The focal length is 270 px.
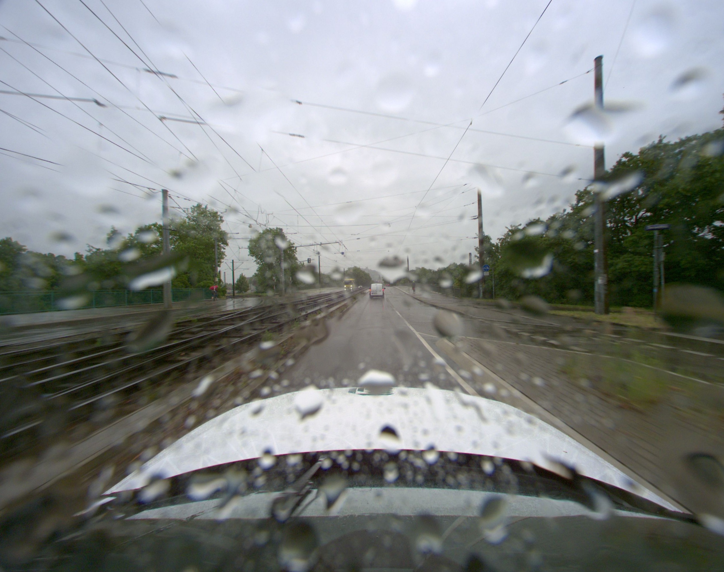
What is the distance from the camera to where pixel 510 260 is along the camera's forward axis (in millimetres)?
21445

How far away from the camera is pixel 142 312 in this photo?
15.8 metres

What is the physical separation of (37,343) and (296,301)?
19980mm

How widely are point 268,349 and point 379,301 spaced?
25.7 meters

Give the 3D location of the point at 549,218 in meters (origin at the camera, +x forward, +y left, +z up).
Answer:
(23.04, -15.53, 5.52)

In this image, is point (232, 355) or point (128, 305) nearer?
point (232, 355)

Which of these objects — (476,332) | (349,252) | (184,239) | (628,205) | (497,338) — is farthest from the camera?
(184,239)

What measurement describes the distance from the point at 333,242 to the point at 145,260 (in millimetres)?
20025

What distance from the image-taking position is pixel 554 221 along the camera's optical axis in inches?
909

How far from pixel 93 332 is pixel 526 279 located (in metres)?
24.7

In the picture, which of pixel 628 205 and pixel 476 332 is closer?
pixel 476 332

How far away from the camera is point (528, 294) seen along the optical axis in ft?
75.0

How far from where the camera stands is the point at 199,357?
5.20m

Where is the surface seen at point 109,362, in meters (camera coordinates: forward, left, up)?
(5.42, 5.14, -1.53)

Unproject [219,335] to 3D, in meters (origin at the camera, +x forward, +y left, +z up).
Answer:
(8.00, 4.37, -1.49)

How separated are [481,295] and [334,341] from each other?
72.7 feet

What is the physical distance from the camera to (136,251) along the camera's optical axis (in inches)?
883

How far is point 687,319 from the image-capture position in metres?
10.9

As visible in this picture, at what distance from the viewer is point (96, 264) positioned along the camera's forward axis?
2228cm

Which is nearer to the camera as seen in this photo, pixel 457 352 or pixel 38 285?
pixel 457 352

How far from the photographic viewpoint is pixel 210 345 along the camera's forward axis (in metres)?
6.79

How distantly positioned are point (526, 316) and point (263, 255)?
52.6m

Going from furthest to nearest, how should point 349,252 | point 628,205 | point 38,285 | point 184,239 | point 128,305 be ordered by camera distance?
1. point 38,285
2. point 184,239
3. point 349,252
4. point 128,305
5. point 628,205
